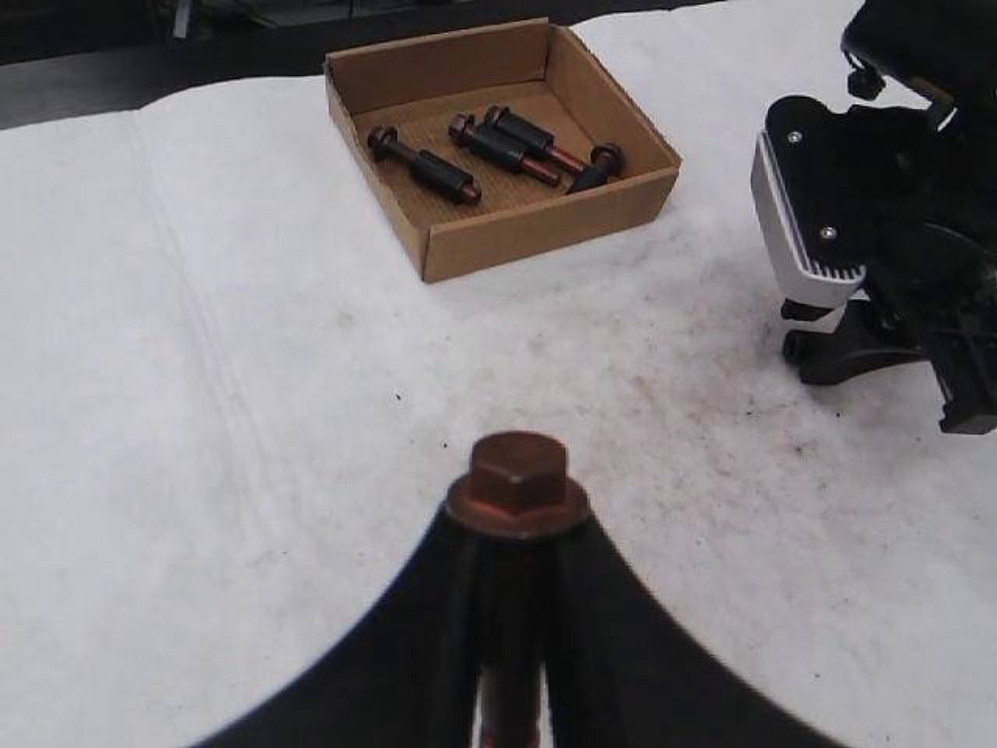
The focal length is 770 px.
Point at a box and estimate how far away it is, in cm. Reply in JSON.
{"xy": [547, 226], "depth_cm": 41.0}
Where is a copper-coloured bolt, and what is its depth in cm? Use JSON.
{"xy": [517, 476], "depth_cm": 10.0}
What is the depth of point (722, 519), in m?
0.343
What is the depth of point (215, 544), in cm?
30.8
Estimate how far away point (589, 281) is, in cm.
42.0
